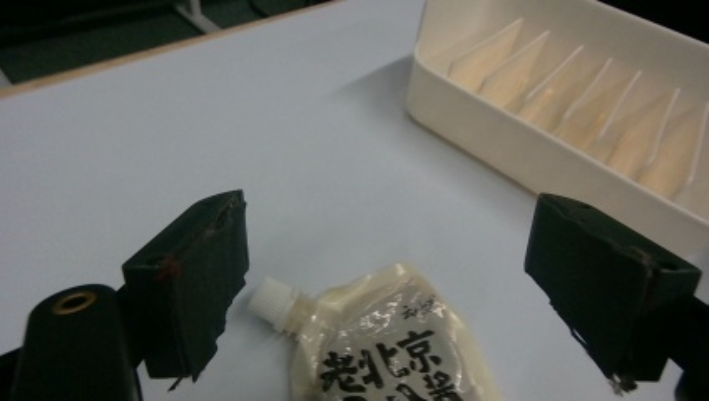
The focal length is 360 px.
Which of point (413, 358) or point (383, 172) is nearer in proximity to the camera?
point (413, 358)

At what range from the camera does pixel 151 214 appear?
200mm

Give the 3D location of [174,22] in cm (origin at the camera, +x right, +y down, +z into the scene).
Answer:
(-75.6, -74.9, 151.2)

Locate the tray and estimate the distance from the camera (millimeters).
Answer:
(504,126), 235 millimeters

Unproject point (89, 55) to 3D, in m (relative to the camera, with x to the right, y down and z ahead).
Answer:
(-0.946, -0.517, 1.283)

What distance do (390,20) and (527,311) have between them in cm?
35.2

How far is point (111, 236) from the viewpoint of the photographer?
18.7 centimetres

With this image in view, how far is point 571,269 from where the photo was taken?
7.9 centimetres

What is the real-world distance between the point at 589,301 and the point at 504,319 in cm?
12.9

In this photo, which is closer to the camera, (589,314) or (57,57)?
(589,314)

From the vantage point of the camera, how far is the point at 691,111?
263 millimetres

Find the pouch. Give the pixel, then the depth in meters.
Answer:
(393, 355), 0.161 meters

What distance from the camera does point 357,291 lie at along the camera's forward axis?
0.181 m

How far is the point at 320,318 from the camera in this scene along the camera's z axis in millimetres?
163

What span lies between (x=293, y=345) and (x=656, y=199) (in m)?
0.209

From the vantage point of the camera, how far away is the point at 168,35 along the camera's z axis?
1436 millimetres

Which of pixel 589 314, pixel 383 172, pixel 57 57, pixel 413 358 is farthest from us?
pixel 57 57

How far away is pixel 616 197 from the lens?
0.214 meters

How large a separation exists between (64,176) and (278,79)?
16.7 centimetres
